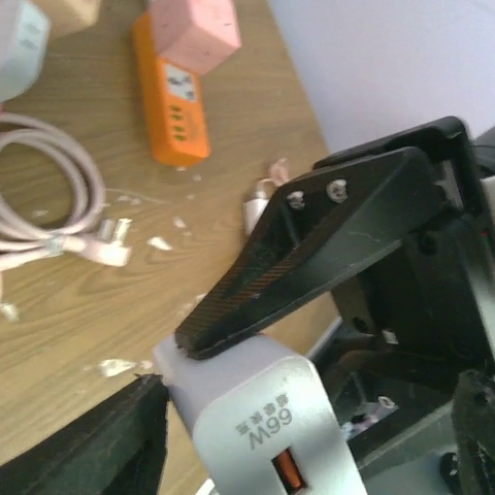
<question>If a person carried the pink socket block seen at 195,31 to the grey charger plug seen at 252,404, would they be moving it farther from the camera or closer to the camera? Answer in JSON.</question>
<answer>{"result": "closer"}</answer>
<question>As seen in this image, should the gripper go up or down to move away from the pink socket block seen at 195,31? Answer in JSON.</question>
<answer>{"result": "down"}</answer>
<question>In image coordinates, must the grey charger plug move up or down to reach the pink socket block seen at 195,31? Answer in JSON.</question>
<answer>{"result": "up"}</answer>
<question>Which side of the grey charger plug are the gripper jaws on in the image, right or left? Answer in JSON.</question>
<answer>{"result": "right"}</answer>
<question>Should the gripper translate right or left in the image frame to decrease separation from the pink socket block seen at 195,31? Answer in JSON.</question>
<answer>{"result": "left"}</answer>
